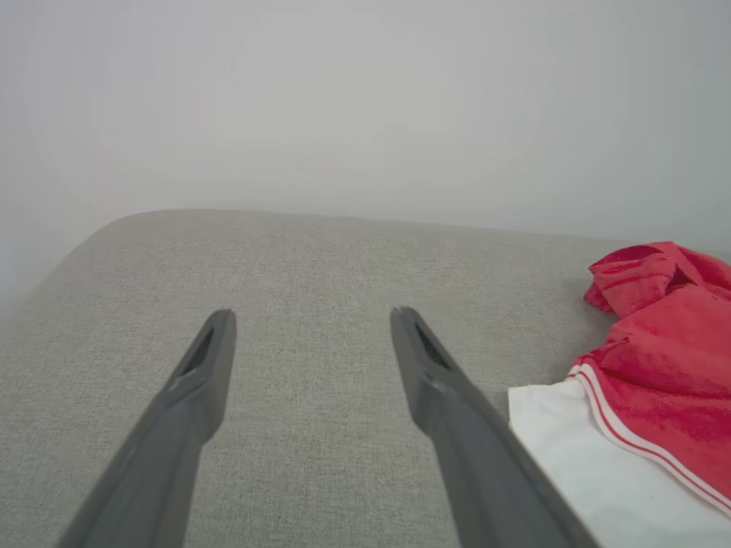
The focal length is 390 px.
- From the viewpoint of this shot, is pixel [501, 320] under 0.69 meters away?
= Yes
- How far from the camera would you say pixel [596, 241] is? (Unit: m)
= 0.482
- What distance separates pixel [98, 21] from the camera? (Unit: m)
= 0.465
- I want to know how far pixel [501, 320] is from pixel [98, 21]. (Unit: m)
= 0.615
- Tell me the distance from the viewpoint to pixel [202, 231]. (Unit: m)
= 0.427
- How far does pixel [104, 248] lie from the point of view of this shot? (Unit: m)
= 0.393
- distance from pixel [596, 241] to pixel [635, 364]? (Unit: m)
= 0.254
- Pixel [635, 364] is how far from the camera? (Unit: m)
= 0.266
